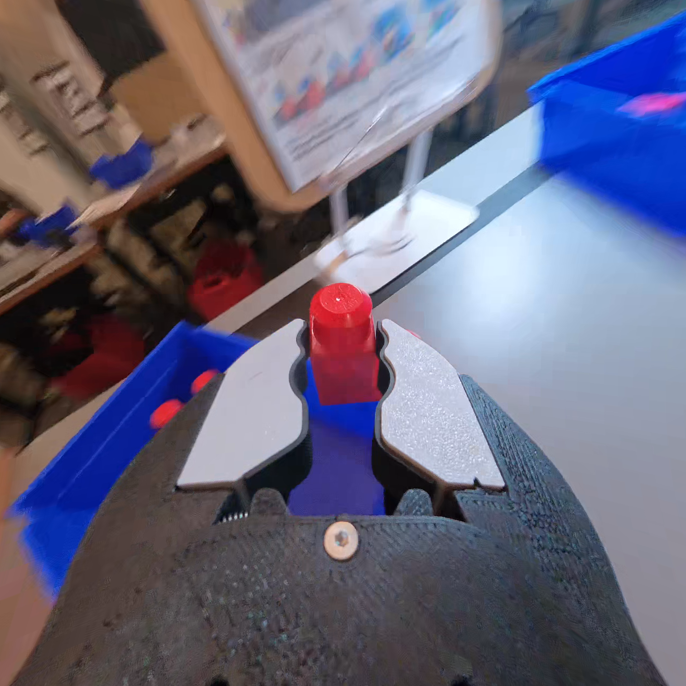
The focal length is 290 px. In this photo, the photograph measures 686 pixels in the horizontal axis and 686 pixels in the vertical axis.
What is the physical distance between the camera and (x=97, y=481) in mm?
296

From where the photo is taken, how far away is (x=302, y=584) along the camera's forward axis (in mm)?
45

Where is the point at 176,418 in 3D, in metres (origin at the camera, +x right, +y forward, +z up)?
(-0.045, 0.078, -0.020)

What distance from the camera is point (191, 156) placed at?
4.143 feet

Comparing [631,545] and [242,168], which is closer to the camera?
[631,545]

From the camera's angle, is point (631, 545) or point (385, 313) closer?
point (631, 545)

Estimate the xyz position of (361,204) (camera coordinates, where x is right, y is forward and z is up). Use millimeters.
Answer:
(128, 1913, 914)

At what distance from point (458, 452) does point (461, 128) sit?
275.1 centimetres

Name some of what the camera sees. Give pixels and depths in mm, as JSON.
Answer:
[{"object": "tall red plastic mega block", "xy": [343, 353], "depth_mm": 134}]

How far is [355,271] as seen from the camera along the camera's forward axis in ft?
1.49

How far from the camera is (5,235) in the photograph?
4.870 feet

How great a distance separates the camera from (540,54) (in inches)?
102.11

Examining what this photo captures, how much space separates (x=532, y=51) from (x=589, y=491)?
4.09 metres

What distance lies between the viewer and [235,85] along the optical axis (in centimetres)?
25.8

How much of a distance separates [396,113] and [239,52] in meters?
0.17

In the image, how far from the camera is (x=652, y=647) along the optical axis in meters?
0.17

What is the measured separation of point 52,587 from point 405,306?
0.40 m

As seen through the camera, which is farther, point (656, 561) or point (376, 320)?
point (376, 320)
